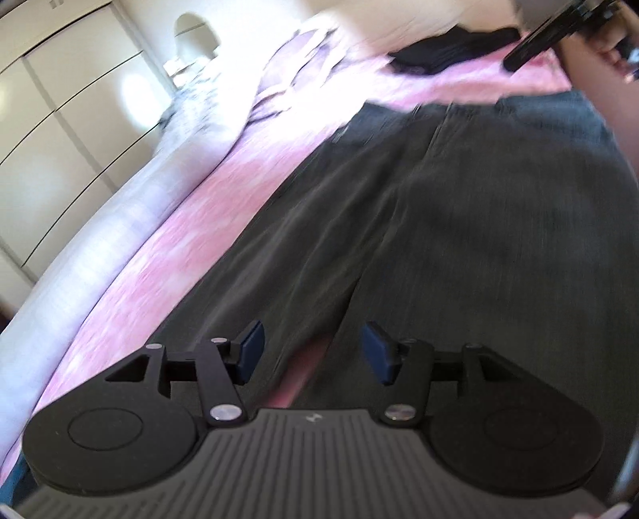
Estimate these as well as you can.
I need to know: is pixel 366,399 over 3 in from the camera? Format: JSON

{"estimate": true}

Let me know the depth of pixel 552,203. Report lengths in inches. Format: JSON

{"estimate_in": 7.2}

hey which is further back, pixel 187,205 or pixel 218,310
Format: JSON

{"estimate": "pixel 187,205"}

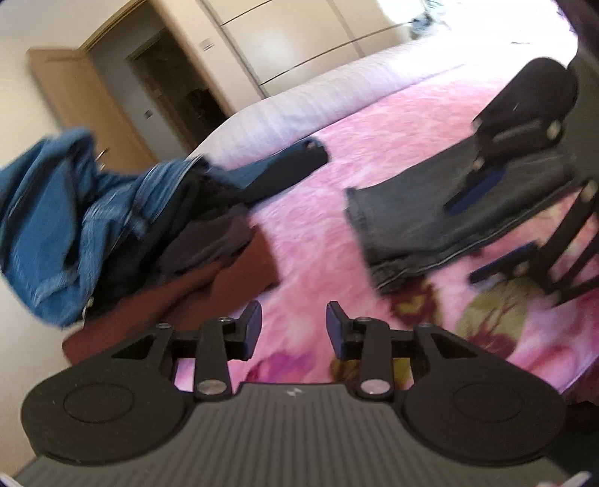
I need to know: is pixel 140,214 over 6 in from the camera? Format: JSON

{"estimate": true}

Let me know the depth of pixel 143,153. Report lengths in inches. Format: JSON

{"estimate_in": 68.8}

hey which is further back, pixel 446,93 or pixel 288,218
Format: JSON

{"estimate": "pixel 446,93"}

